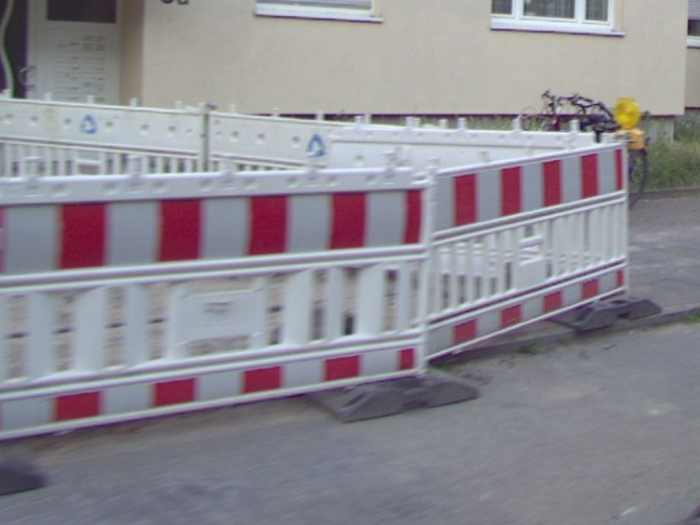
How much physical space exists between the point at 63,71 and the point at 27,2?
834 millimetres

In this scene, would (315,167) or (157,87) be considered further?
(157,87)

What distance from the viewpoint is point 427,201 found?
16.6 ft

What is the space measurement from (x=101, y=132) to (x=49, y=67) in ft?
12.1

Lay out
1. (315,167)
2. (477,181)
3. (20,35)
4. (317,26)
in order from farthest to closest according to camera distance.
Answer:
1. (317,26)
2. (20,35)
3. (315,167)
4. (477,181)

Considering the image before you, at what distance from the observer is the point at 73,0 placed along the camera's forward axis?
46.0 ft

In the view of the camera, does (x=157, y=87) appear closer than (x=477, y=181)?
No

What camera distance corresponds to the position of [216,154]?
8.52 metres

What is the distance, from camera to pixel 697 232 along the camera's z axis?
9839 mm

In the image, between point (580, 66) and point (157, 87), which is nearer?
point (157, 87)

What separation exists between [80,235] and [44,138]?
16.8 feet

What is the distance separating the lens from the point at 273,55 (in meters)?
12.7

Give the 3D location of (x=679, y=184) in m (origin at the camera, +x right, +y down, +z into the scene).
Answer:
(3.98, -0.89, 12.69)

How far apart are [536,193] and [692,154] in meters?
8.98

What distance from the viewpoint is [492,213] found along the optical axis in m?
5.57

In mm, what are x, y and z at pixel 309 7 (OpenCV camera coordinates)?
(-488, -3021, 13065)

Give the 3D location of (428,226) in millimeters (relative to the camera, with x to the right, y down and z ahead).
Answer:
(375, -163, 5056)

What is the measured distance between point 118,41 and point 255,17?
1.59 meters

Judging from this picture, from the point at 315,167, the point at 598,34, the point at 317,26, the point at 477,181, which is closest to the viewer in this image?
the point at 477,181

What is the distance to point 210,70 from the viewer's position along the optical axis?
12326 millimetres

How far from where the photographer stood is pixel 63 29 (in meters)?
12.2

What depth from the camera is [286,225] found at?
15.4ft

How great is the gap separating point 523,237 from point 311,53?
24.6 ft
